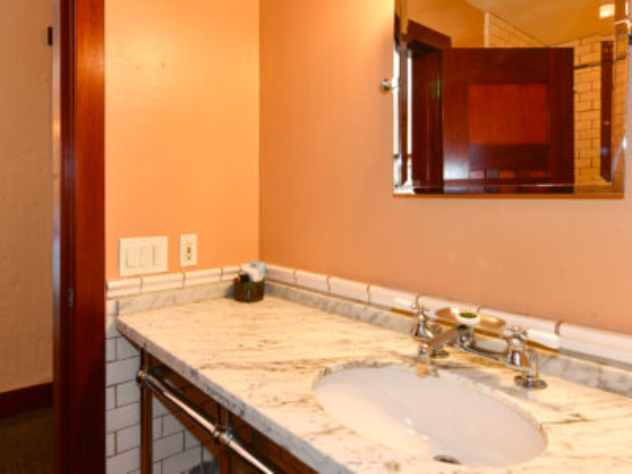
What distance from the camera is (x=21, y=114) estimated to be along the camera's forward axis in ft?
7.29

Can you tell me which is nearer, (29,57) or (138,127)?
(138,127)

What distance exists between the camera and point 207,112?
4.98ft

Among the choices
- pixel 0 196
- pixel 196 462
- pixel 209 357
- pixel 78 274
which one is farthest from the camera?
pixel 0 196

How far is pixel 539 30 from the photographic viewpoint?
105cm

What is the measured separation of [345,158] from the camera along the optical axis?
1.42 meters

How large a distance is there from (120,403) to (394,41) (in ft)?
4.19

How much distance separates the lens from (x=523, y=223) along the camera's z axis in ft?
3.57

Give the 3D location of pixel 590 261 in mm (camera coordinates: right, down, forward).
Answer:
(527, 48, 1001)

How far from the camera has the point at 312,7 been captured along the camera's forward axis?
148cm

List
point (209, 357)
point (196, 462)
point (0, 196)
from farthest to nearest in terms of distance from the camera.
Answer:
point (0, 196) > point (196, 462) > point (209, 357)

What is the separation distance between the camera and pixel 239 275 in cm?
154

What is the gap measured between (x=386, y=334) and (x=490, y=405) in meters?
0.35

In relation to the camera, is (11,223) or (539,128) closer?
(539,128)

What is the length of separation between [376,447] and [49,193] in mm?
2350

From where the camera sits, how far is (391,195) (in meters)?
1.31

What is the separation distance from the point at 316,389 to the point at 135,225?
2.50ft

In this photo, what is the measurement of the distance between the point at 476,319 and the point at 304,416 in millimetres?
407

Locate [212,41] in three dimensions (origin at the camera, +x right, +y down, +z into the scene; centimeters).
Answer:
(-35, -65, 153)

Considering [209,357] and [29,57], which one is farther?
[29,57]

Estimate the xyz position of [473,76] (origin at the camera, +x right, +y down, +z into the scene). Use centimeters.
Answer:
(36, -38, 116)

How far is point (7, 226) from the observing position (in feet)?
7.23

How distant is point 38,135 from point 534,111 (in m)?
2.31
